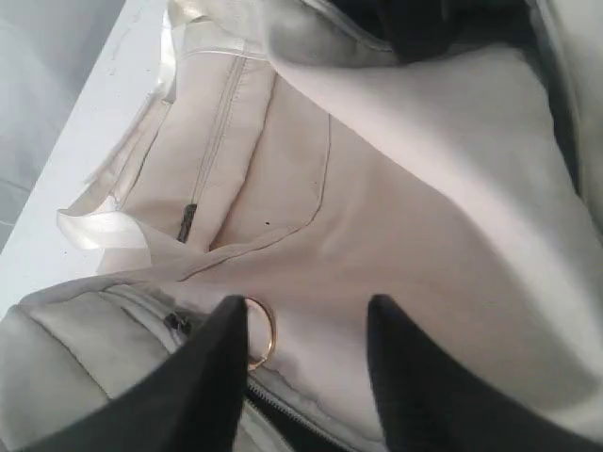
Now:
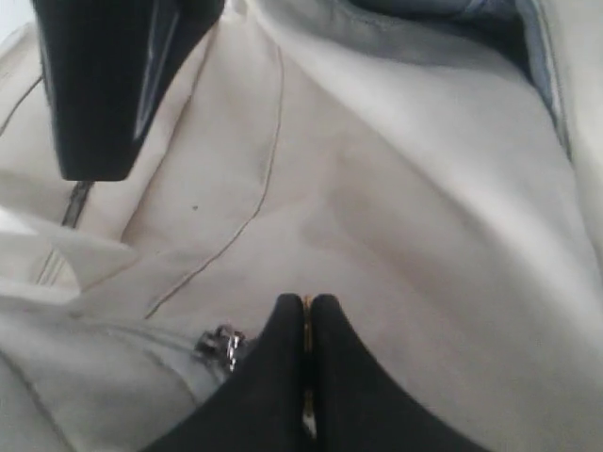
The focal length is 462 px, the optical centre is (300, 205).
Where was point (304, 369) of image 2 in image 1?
on the gripper
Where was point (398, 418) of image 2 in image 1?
on the gripper
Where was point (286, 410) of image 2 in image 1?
on the gripper
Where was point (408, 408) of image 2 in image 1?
on the gripper
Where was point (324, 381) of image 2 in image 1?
on the gripper
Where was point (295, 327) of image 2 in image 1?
on the gripper
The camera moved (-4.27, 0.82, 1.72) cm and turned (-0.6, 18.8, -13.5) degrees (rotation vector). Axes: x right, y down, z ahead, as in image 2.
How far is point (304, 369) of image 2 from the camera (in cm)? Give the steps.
In image 1: it moves with the camera, so can't triangulate
Depth by eye: about 10.1 cm
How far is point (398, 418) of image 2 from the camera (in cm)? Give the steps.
In image 1: it moves with the camera, so can't triangulate
Depth by eye: about 6.7 cm
